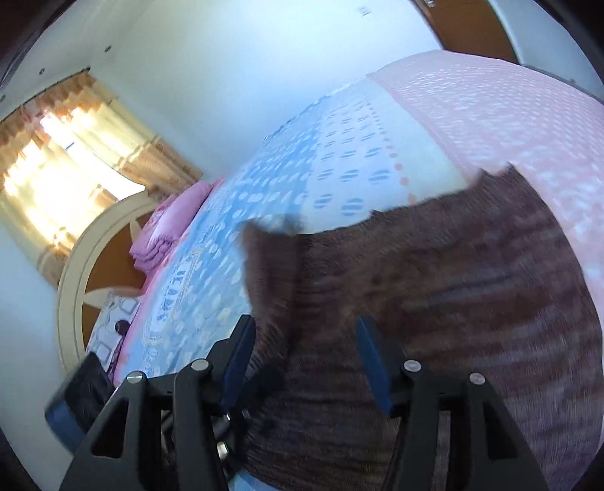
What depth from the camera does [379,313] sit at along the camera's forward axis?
0.144 m

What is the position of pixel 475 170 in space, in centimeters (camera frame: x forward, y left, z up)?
(17.1, -17.0, 8.7)

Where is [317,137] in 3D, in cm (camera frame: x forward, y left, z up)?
(53.4, -3.5, 30.8)

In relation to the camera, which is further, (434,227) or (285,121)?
(285,121)

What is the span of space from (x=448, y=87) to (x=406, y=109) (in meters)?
0.122

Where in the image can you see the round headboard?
(81, 272)

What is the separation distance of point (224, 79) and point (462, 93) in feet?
6.589

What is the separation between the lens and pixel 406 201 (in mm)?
213

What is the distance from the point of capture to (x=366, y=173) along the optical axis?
0.288 metres

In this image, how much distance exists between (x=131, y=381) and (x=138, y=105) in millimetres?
2503

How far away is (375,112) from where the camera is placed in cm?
41.4

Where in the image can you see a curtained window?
[71, 159]

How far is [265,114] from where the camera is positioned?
67.19 inches

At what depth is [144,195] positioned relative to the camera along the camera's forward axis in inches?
50.38

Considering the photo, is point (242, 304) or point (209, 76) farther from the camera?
point (209, 76)

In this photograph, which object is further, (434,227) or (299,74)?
(299,74)

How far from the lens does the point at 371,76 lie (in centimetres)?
71.3

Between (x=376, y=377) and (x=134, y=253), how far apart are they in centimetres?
141.6

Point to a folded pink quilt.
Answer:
(170, 226)

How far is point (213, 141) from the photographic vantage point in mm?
1922
